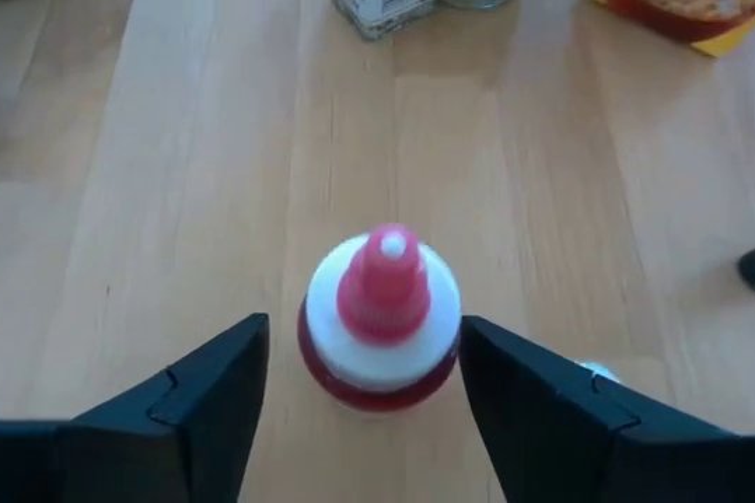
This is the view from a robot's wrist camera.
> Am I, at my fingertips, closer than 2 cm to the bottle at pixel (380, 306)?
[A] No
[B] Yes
A
